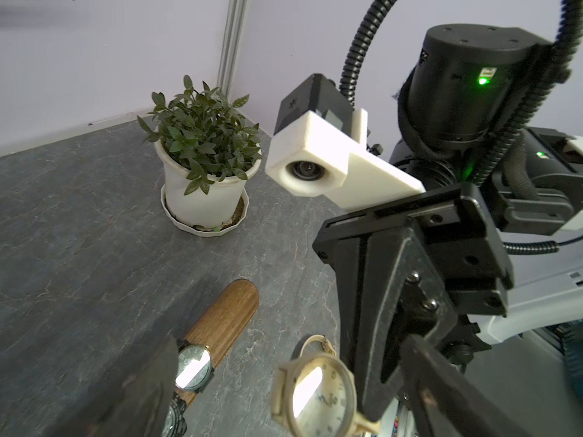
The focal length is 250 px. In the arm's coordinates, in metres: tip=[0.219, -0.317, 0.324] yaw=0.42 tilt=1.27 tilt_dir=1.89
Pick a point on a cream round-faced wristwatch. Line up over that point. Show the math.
Cream round-faced wristwatch: pixel (317, 394)
Going straight down, the gripper lands: below the image
Error right in the image ~ 0.013 m
Error up in the image ~ -0.011 m (as if seen from straight overhead; perspective puts the point's pixel above the landing spot)
Image right, in the arm's axes = (cos(yaw), sin(yaw)) = (cos(0.42), sin(0.42)) = (0.913, 0.408)
Image up, in the arm's axes = (-sin(yaw), cos(yaw)) = (-0.408, 0.913)
Move = error right * image right + error up * image up = 0.013 * (0.913, 0.408) + (-0.011) * (-0.408, 0.913) = (0.016, -0.005) m
New position = tip + move = (0.219, -0.317) + (0.016, -0.005) = (0.235, -0.322) m
Distance to move = sqrt(0.016**2 + (-0.005)**2) = 0.017 m
Lined up to begin with (within 0.02 m)? 0.017 < 0.02, so yes
